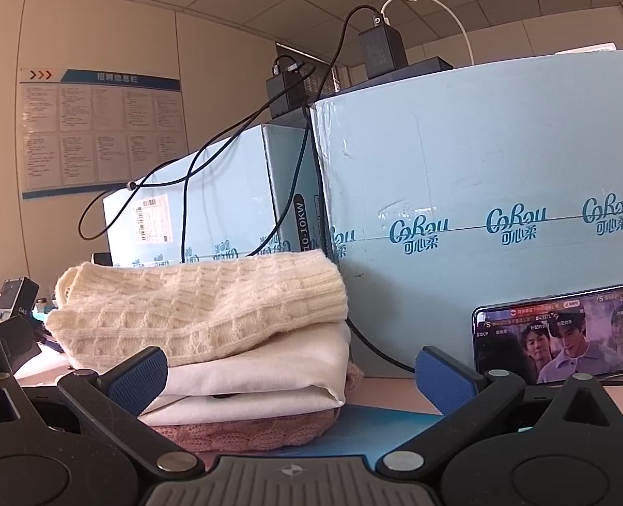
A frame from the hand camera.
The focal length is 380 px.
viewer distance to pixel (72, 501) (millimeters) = 39
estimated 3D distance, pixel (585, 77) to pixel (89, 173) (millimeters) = 2314
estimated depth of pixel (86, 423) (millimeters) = 67
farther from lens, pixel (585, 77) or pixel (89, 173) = pixel (89, 173)
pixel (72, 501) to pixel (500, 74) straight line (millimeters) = 364
